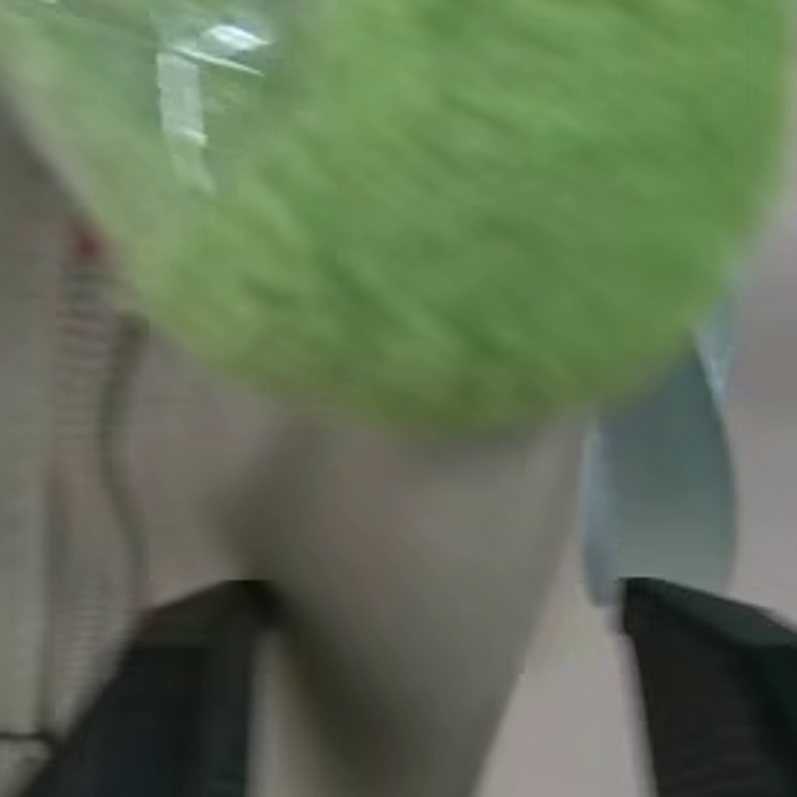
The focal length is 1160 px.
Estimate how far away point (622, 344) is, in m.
0.063
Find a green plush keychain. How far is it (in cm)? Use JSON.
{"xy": [449, 188], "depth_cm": 5.9}
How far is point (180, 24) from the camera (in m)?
0.066
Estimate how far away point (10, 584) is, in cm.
10.9
